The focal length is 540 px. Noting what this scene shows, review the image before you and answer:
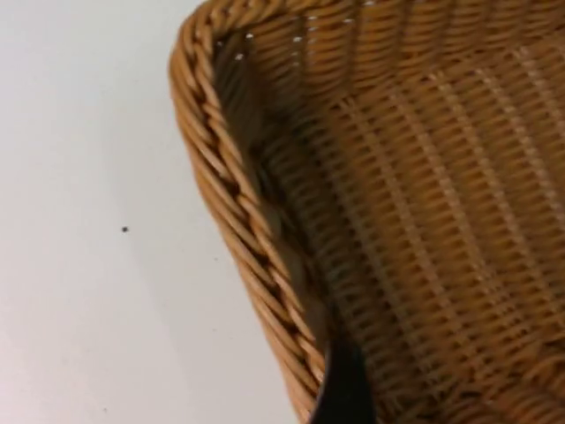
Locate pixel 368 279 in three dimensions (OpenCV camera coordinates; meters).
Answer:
(0.035, 0.024, 0.228)

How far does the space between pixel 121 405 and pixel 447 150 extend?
175 millimetres

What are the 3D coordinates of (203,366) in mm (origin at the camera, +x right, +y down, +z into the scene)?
(-34, 59, 221)

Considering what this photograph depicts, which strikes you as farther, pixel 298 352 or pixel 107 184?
pixel 107 184

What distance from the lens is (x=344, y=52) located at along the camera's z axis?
222 millimetres

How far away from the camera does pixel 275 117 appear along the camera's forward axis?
0.24 meters

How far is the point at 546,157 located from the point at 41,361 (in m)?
0.23

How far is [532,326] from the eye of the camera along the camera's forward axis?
0.23 metres

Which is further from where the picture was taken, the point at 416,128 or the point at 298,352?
the point at 416,128

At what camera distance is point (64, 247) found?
0.23 metres

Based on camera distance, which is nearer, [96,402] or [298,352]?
[298,352]

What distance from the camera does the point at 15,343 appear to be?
0.21m

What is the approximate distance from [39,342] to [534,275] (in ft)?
0.68

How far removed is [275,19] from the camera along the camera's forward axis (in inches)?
7.65

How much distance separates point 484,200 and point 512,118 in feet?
0.14

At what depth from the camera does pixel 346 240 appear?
0.23 meters

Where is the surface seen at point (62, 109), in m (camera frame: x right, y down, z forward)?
(-0.098, -0.049, 0.239)

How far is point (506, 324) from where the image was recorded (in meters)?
0.23

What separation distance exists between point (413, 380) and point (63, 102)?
7.52 inches

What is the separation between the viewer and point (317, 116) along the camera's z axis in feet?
0.79

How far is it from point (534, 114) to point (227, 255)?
6.20 inches
